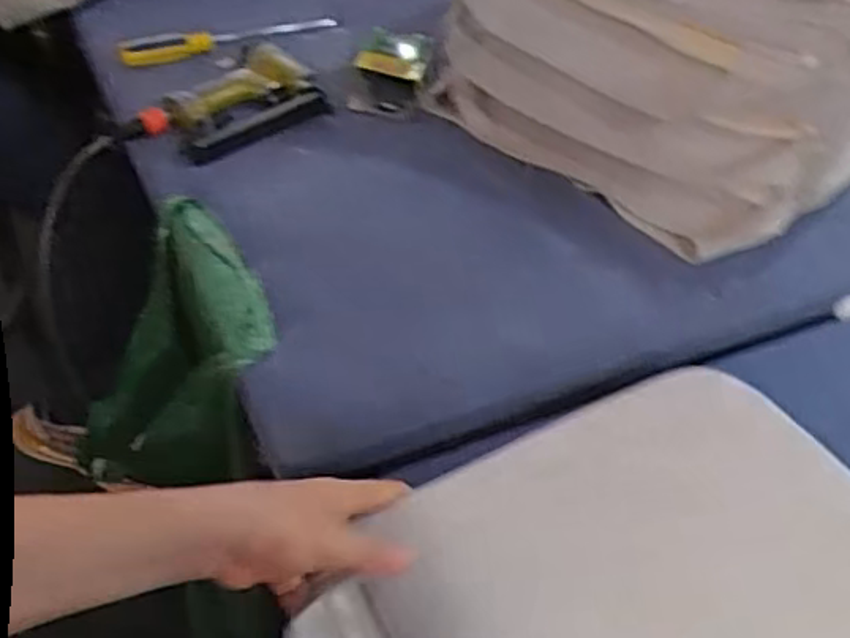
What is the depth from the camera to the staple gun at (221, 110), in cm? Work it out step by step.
Edges: (117, 138), (298, 61)
Actual size across the view ≈ 22.5 cm
Apparent size = √((298 − 117)² + (138 − 61)²) = 197 px
Focal length ≈ 880 px
Depth = focal length × actual size / apparent size = 880 × 22.5 / 197 = 100.5 cm
